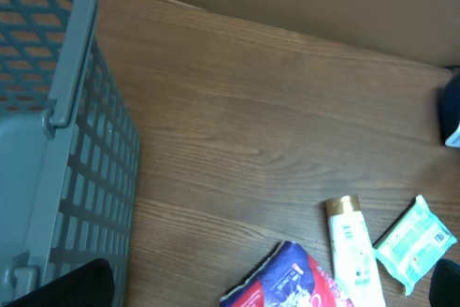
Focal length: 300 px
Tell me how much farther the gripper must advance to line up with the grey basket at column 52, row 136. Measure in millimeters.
124 millimeters
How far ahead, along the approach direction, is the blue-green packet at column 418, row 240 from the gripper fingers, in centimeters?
28.9 centimeters
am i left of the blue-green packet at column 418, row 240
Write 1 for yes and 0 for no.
1
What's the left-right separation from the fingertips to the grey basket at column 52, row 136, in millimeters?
147 millimeters to the left
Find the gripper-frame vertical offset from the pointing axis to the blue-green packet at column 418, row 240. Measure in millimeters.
221 millimeters down
